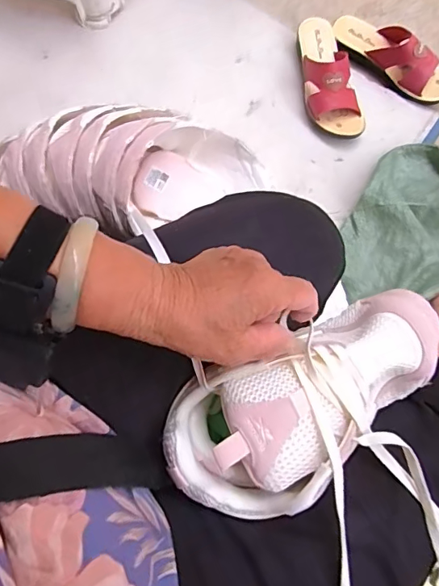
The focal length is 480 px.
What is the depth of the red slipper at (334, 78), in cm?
80.4
